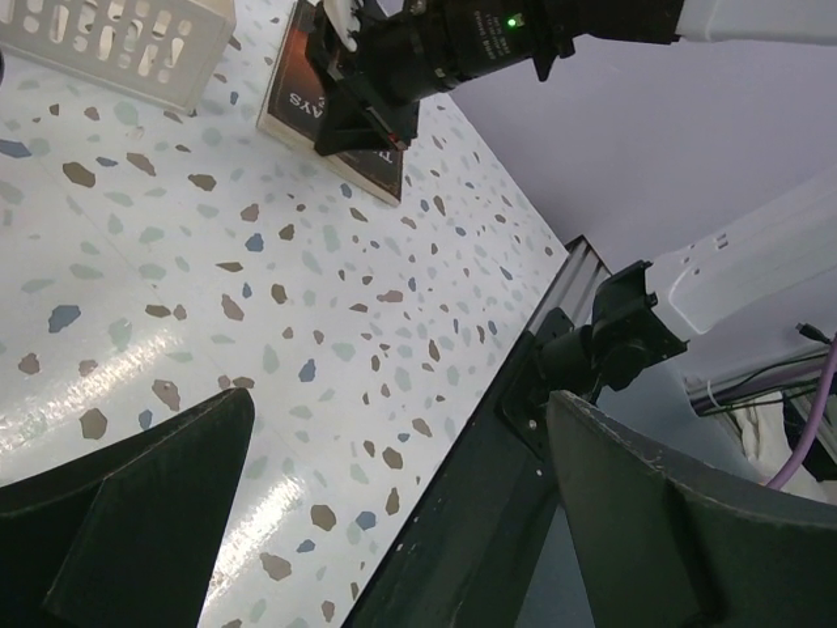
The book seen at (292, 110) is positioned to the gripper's left.
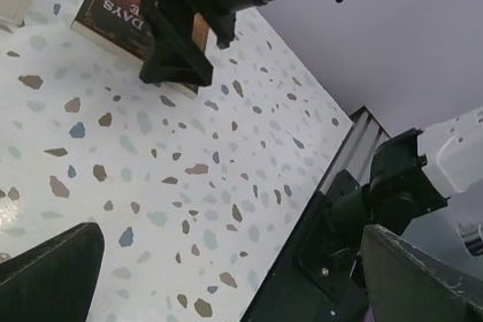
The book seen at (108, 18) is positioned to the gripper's left.
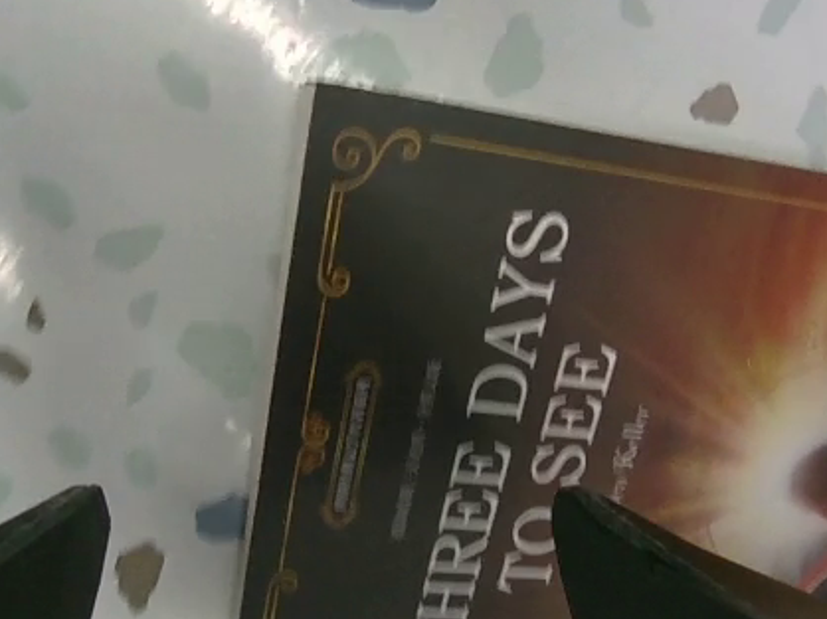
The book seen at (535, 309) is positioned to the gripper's right.
